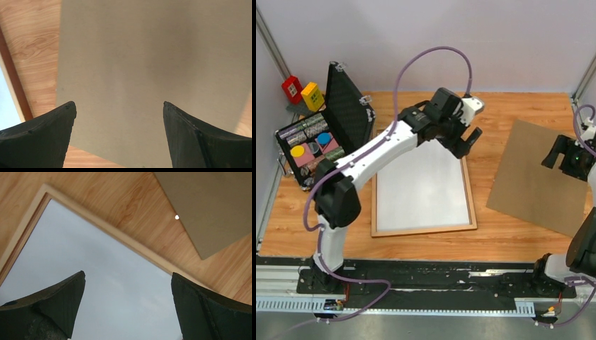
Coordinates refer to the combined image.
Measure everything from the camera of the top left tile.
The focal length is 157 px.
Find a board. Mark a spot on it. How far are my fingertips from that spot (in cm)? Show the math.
Where the fingertips would meet: at (117, 105), depth ≈ 14.9 cm
Board: at (153, 54), depth ≈ 23.5 cm
Ahead = object depth − fingertip depth = 23.5 − 14.9 = 8.6 cm
Right of the fingertips ≈ 5.0 cm
Down from the fingertips ≈ -6.6 cm
Straight-line distance = √(ahead² + right² + down²) = √(8.6² + 5.0² + (-6.6)²) = 11.9 cm
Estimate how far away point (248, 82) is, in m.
0.20
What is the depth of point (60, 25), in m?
0.28
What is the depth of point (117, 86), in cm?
26.3
